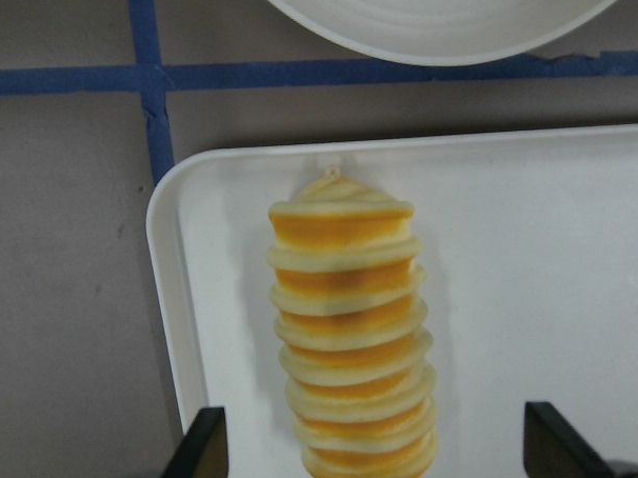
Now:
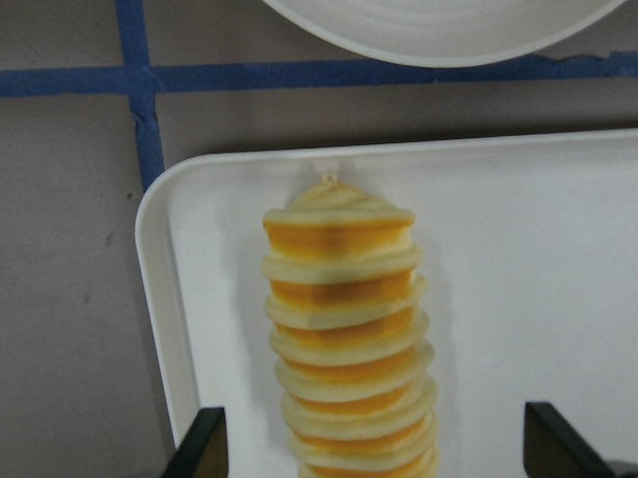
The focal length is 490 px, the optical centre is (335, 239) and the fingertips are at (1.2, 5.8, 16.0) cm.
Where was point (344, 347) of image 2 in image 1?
[347, 333]
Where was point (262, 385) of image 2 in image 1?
[267, 372]
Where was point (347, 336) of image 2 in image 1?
[350, 322]
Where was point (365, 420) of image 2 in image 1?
[366, 403]
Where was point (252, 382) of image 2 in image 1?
[257, 369]
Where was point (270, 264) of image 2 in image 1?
[275, 254]
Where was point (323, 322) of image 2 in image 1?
[327, 309]
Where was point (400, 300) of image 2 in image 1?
[400, 288]
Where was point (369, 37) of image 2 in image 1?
[370, 37]
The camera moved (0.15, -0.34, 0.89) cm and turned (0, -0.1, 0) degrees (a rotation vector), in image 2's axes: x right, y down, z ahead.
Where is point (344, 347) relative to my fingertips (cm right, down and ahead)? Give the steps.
Same point in image 1: (347, 333)
Lens distortion: small
Without the rotation = (347, 333) rotated by (0, 0.1, 0) degrees = (348, 333)
Parallax in y = 333 - 347 = -14 px
Pixels from centre = 333 - 239 = 94 px
Depth = (focal length * move down - pixels from centre * move ahead) / parallax = (490 * (-0.34) - 94 * 0.89) / (-14) = (-166.6 - 83.66) / (-14) = -250.26 / (-14) = 17.9 cm
Right of the camera = (x - centre x) * depth / focal length = (344 - 335) * 17.9 / 490 = 0.3 cm
Down from the camera = (y - centre y) * depth / focal length = (347 - 239) * 17.9 / 490 = 3.9 cm
Offset = (right, down, depth) - fingertips = (0.3, 3.9, 17.9) - (1.2, 5.8, 16.0) = (-0.9, -1.9, 1.9) cm
Would closing now pinch that exact spot? no
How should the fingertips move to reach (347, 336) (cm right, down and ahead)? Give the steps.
Same point in image 1: (350, 322)
Lens distortion: small
Without the rotation = (350, 322) rotated by (0, 0.1, 0) degrees = (351, 322)
Parallax in y = 322 - 336 = -14 px
Pixels from centre = 322 - 239 = 83 px
Depth = (focal length * move down - pixels from centre * move ahead) / parallax = (490 * (-0.34) - 83 * 0.89) / (-14) = (-166.6 - 73.87) / (-14) = -240.47 / (-14) = 17.2 cm
Right of the camera = (x - centre x) * depth / focal length = (347 - 335) * 17.2 / 490 = 0.4 cm
Down from the camera = (y - centre y) * depth / focal length = (336 - 239) * 17.2 / 490 = 3.4 cm
Offset = (right, down, depth) - fingertips = (0.4, 3.4, 17.2) - (1.2, 5.8, 16.0) = (-0.8, -2.4, 1.2) cm
Would closing now pinch that exact spot? no
